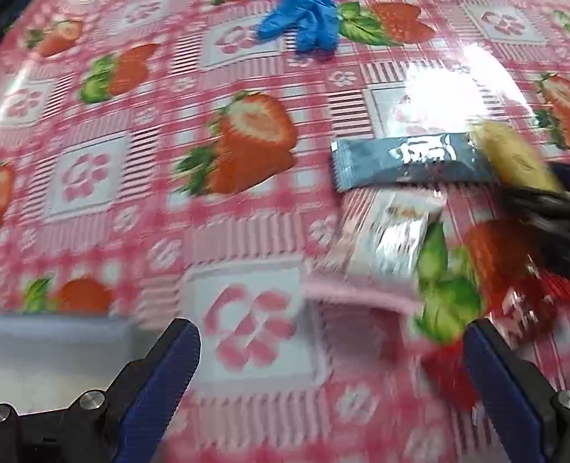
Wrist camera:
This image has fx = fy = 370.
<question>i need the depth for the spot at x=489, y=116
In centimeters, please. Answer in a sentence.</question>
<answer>In this image, the depth of the spot at x=489, y=116 is roughly 21.7 cm.</answer>
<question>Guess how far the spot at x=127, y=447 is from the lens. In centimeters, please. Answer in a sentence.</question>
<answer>In this image, the depth of the spot at x=127, y=447 is roughly 6.6 cm.</answer>
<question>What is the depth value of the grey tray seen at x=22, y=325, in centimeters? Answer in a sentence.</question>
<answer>The grey tray seen at x=22, y=325 is at a depth of 17.0 cm.</answer>
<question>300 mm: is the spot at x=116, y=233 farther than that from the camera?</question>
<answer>no</answer>
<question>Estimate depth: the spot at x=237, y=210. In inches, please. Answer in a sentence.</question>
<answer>Seen from the camera, the spot at x=237, y=210 lies at a depth of 8.3 in.</answer>
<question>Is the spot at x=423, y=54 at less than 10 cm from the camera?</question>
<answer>no</answer>
